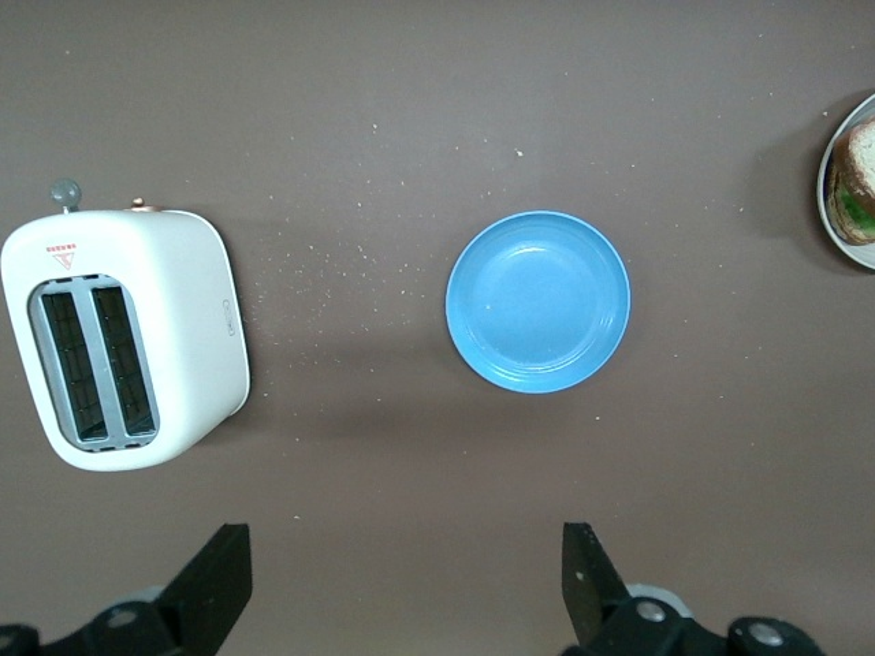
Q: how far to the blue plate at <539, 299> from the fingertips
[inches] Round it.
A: 18 in
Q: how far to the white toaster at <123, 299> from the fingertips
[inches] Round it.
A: 15 in
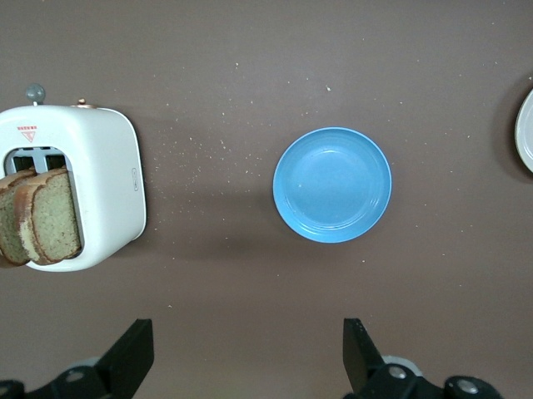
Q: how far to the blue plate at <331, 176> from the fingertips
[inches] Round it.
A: 17 in
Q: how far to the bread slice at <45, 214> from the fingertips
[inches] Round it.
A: 13 in
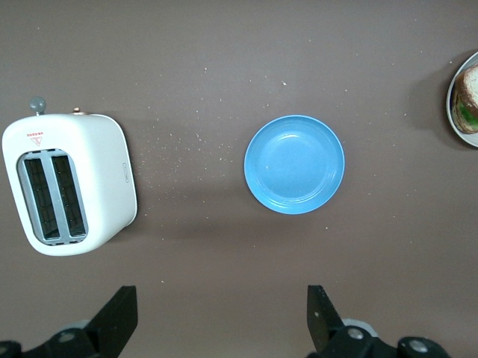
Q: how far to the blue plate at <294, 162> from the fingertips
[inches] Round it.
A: 18 in
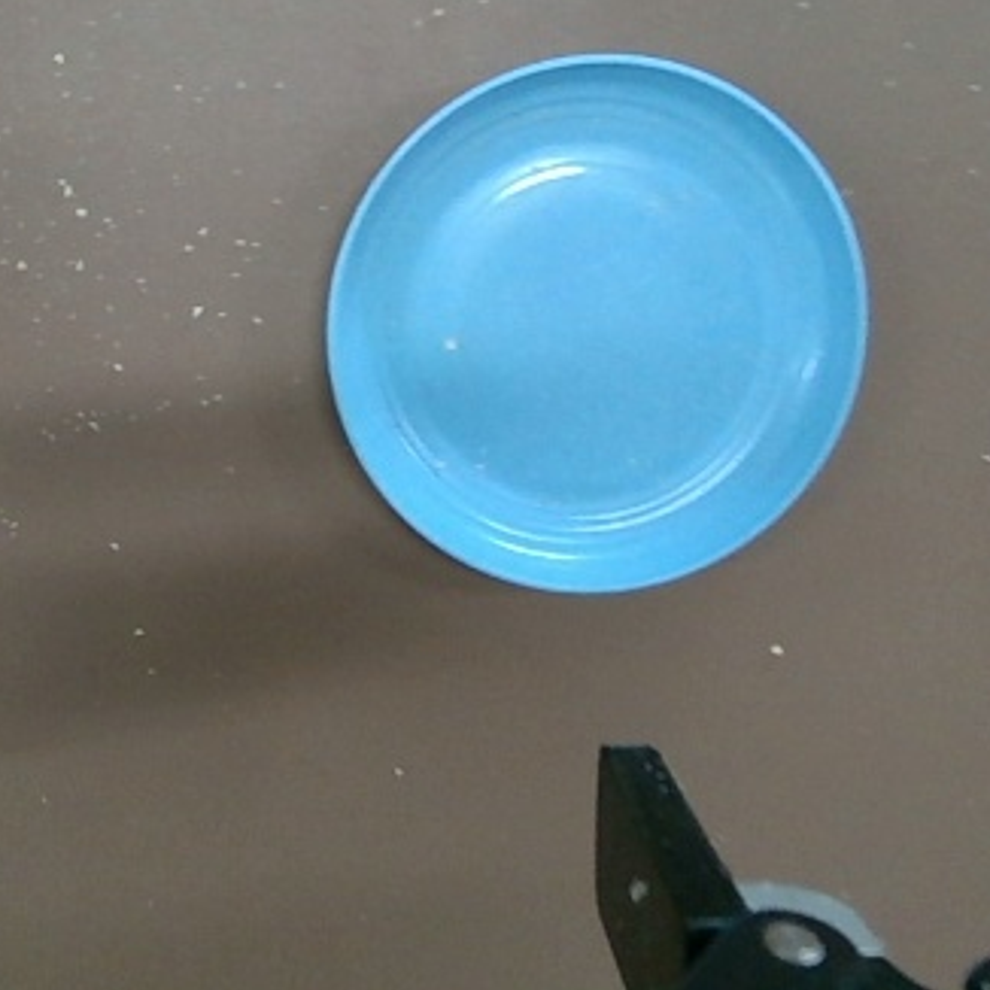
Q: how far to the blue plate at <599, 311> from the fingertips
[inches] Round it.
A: 12 in
